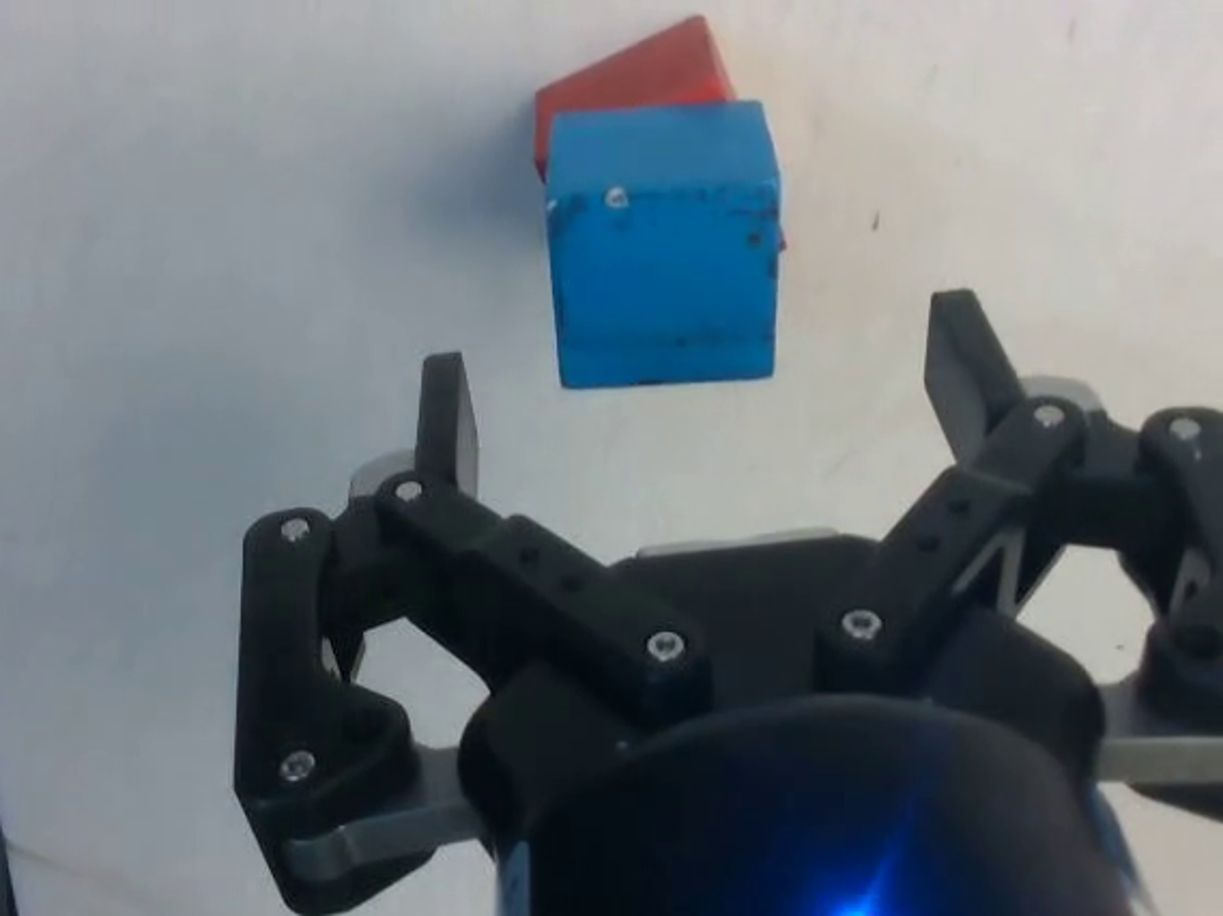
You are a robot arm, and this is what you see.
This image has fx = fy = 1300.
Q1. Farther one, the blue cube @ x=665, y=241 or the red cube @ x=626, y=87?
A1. the red cube

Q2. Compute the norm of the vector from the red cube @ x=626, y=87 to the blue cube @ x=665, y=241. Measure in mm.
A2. around 73 millimeters

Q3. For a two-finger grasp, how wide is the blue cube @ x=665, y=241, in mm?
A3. around 49 millimeters

